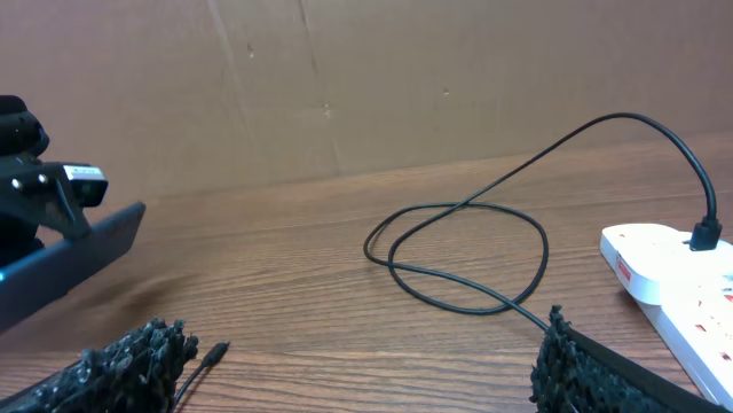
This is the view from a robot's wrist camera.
the point at (150, 109) distance from viewpoint (inches): 25.9
the cardboard wall at (344, 80) distance from viewpoint (inches): 22.9
the point at (247, 65) distance from viewpoint (inches): 23.4
the point at (691, 57) distance from viewpoint (inches): 19.5
the point at (619, 56) distance from viewpoint (inches): 20.0
the point at (621, 204) distance from viewpoint (inches): 16.5
